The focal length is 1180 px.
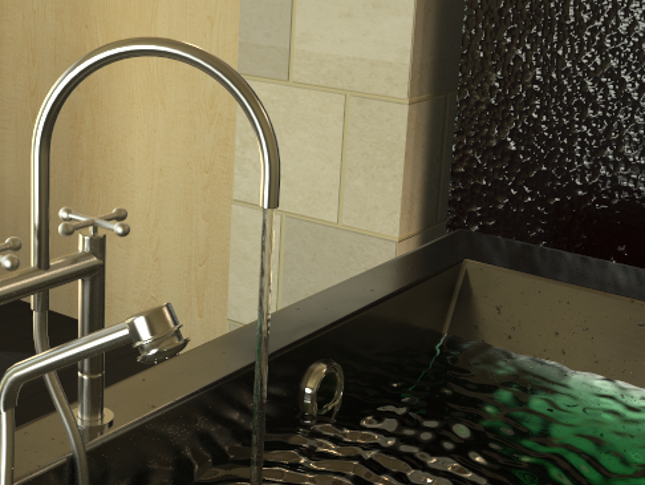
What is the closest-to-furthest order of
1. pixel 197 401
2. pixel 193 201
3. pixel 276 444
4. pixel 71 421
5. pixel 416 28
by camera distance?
pixel 71 421 < pixel 197 401 < pixel 276 444 < pixel 416 28 < pixel 193 201

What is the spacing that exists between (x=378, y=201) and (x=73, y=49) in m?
1.32

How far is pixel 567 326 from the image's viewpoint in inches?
76.5

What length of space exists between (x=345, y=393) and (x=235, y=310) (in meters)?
1.19

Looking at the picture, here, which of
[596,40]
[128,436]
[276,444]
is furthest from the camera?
[596,40]

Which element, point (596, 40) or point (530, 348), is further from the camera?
point (596, 40)

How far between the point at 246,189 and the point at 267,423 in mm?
1274

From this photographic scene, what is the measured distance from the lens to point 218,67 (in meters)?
1.14

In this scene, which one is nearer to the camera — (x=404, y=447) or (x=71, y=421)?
(x=71, y=421)

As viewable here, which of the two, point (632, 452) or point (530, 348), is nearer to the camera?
point (632, 452)

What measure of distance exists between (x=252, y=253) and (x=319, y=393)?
1184 millimetres

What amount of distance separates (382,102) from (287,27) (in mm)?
295

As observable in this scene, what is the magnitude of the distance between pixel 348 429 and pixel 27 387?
5.83 ft

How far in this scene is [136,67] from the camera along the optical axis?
3.36 m

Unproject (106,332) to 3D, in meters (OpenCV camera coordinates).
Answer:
(-0.21, 0.09, 1.12)

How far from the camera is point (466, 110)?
8.15 feet

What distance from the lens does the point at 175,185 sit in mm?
3376

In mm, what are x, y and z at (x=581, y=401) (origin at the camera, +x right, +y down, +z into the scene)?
(381, 234, 1796)

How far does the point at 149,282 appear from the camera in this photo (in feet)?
11.5

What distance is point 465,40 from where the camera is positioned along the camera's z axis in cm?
245

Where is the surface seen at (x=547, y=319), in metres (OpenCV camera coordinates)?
(0.36, 0.12, 1.96)

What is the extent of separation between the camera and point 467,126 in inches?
98.1

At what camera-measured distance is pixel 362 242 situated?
268cm
